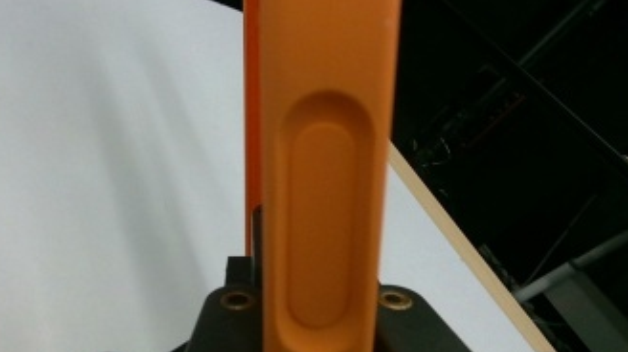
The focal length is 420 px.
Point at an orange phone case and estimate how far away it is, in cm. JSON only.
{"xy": [328, 20], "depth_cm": 3.9}
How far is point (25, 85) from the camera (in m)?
0.260
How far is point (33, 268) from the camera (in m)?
0.188
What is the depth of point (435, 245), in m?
0.399
